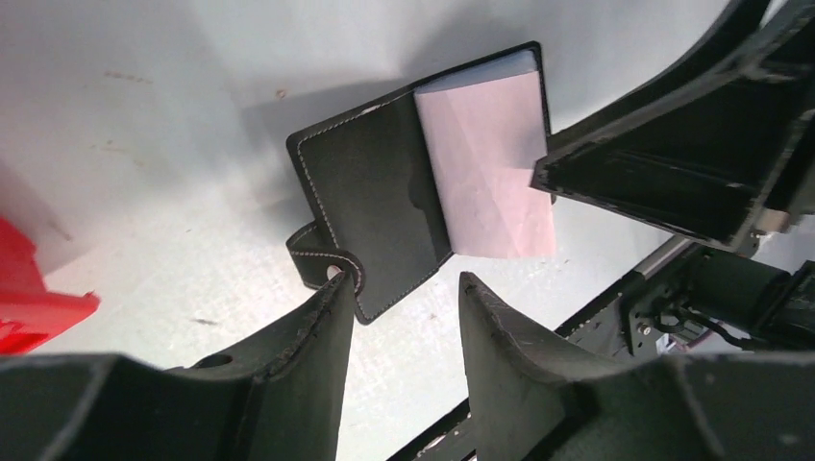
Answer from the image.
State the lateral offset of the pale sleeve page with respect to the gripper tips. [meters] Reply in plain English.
Maybe 0.042 m right.
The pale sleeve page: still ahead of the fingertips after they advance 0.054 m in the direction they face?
Yes
